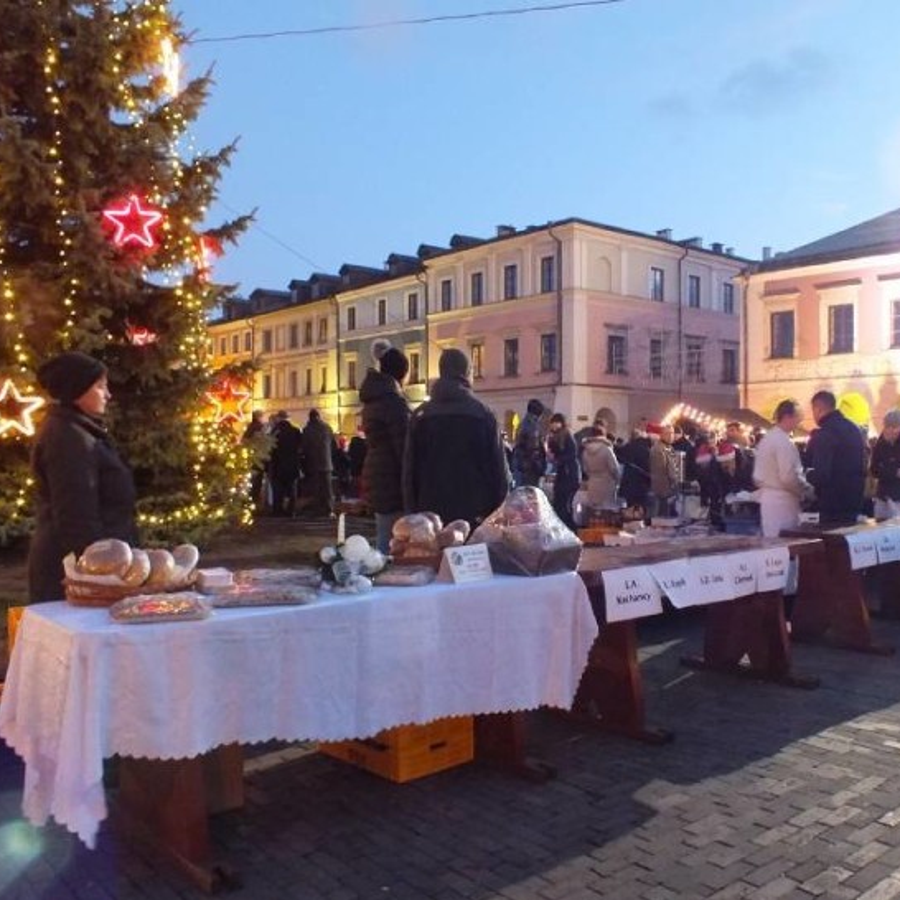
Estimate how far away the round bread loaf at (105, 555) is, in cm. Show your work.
Edge pixels: (77, 557), (132, 557)
True size ~ 19.5 cm
Size in the image = 132 - 77 = 55 px
Focal length ~ 950 px
Depth = focal length * true size / size in the image = 950 * 19.5 / 55 = 336.8 cm
